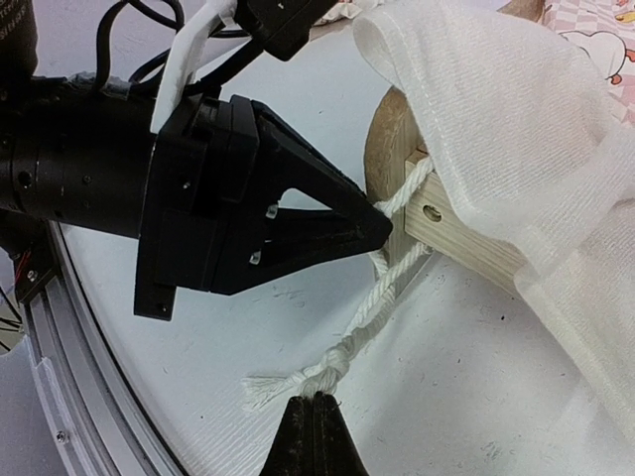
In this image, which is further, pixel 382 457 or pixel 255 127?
pixel 382 457

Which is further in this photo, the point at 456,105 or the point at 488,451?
the point at 488,451

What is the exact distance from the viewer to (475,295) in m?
0.216

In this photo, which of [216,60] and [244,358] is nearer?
[244,358]

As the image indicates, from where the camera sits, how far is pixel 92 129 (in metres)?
0.097

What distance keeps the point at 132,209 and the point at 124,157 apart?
0.018m

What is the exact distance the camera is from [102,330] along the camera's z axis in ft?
0.873

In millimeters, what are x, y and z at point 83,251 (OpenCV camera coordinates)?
(-264, 14, 337)

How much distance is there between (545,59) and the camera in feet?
0.275

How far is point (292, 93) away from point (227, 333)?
1.071ft

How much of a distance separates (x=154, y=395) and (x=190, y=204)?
0.650 ft

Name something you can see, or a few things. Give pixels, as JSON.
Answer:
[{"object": "white twisted cord", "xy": [382, 297]}]

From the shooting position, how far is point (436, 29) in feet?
0.282

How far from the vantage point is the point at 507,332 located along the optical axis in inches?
7.66

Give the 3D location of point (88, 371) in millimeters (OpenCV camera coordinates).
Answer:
(-188, 112, 232)

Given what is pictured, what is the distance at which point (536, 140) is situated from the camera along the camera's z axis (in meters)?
0.089

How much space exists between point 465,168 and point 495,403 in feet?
0.518

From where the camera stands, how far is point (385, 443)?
174mm
